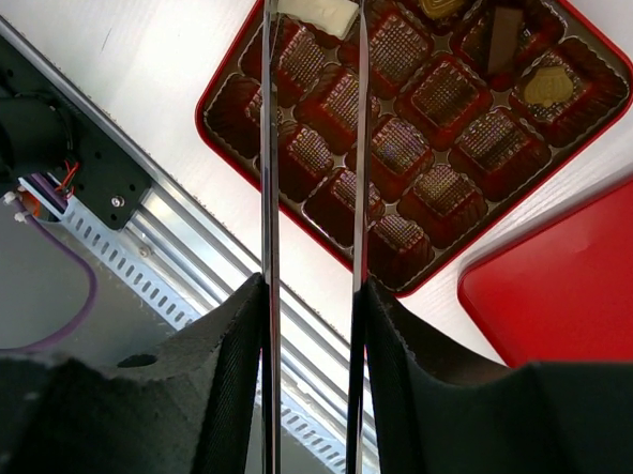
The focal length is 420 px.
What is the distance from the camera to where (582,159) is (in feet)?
0.846

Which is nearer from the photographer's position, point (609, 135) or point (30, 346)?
point (609, 135)

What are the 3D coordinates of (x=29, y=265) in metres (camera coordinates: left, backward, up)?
(0.312, -0.456, -0.031)

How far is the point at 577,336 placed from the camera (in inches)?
11.79

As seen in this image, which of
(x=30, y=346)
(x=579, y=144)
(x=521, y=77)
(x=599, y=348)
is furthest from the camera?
(x=30, y=346)

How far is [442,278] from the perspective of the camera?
1.038 feet

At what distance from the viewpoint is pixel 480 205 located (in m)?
0.248

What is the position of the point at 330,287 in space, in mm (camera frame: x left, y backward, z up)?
(-12, -351, -42)

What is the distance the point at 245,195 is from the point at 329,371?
0.179 meters

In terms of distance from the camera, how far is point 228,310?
110 millimetres

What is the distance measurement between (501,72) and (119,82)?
0.935 feet

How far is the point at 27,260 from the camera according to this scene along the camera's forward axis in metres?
0.453

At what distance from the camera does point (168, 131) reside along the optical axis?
0.340 m

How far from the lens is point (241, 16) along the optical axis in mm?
288

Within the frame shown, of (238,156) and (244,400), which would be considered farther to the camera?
(238,156)

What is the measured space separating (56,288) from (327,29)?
419mm

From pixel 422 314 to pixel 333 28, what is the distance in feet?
0.739

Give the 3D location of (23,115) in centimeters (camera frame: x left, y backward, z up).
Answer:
(22.4, -31.9, 9.3)

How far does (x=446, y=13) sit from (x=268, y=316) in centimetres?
20.3

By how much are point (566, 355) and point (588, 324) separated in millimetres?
31

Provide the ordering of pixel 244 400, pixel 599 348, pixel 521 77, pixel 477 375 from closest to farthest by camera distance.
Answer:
pixel 477 375, pixel 244 400, pixel 521 77, pixel 599 348

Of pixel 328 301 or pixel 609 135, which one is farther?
pixel 328 301

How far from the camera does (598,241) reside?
0.886ft
